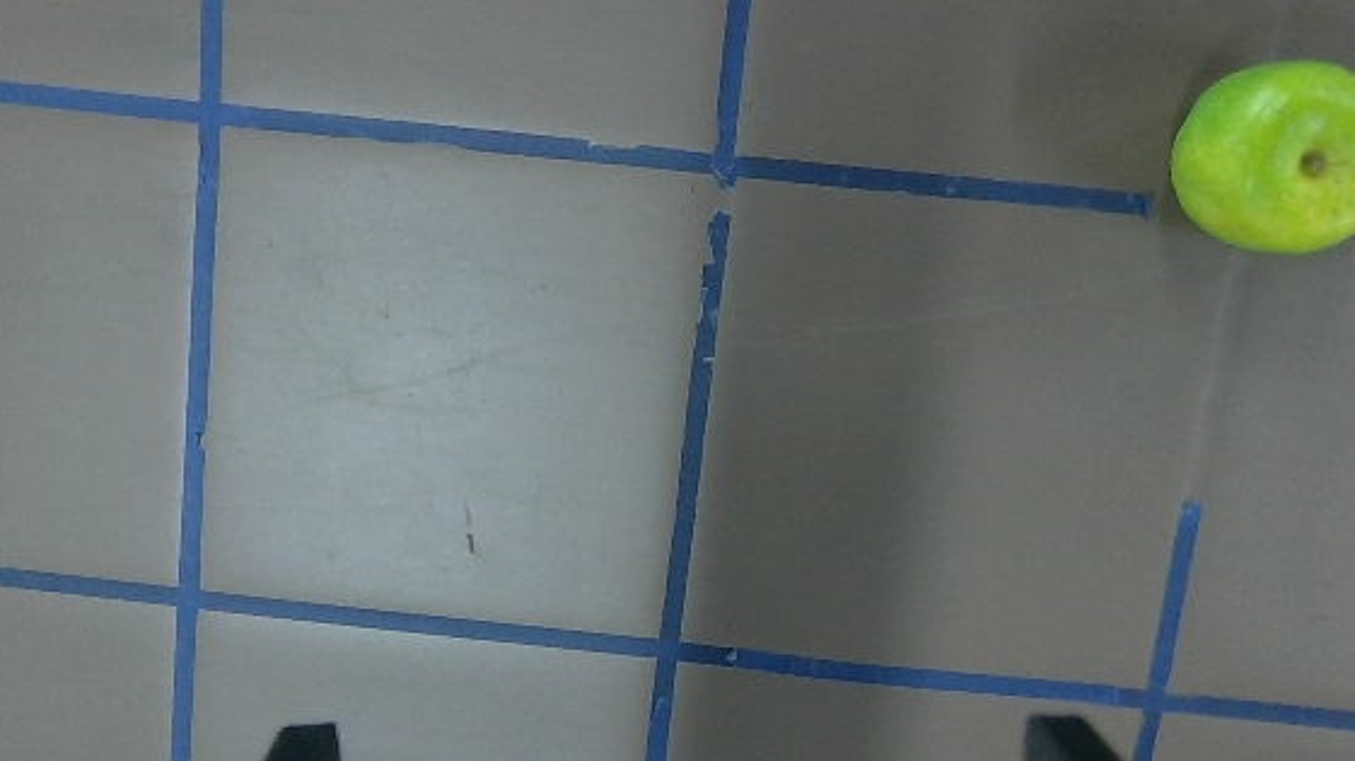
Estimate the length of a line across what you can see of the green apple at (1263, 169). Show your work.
True span ≈ 7.5 cm
Opposite edges: (1263, 66), (1263, 250)
Apparent span = 250 - 66 = 184 px
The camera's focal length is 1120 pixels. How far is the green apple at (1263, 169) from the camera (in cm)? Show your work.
Depth = focal length * true span / apparent span = 1120 * 7.5 / 184 = 45.7 cm
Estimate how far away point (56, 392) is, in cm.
54.4
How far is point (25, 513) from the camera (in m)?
0.554
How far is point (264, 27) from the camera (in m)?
0.512
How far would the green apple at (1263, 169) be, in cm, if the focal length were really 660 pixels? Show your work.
Depth = focal length * true span / apparent span = 660 * 7.5 / 184 = 26.9 cm
